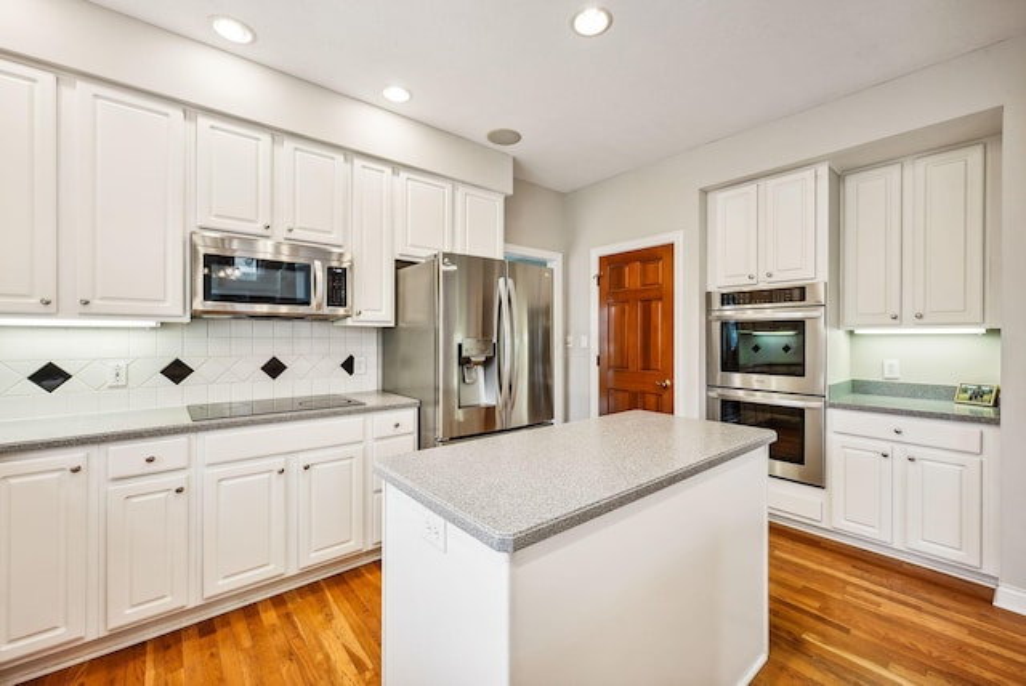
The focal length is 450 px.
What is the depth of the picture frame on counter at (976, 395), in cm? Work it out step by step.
Opposite edges: (955, 393), (998, 396)
True size ≈ 25.0 cm
Apparent size = sqrt((998 - 955)^2 + (396 - 393)^2) = 43 px
Distance from the camera = focal length * true size / apparent size = 450 * 25.0 / 43 = 261.6 cm
